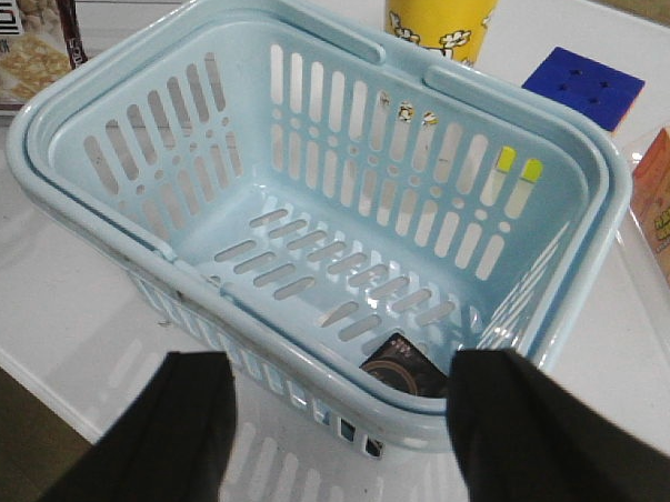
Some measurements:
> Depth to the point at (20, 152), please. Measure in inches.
11.6in.
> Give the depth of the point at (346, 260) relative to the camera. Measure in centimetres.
48.1cm.
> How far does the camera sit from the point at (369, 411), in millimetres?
222mm.
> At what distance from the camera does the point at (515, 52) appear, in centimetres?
67.8cm.
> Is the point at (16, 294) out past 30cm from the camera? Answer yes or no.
Yes.
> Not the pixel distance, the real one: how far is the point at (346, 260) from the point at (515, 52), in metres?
0.384m.
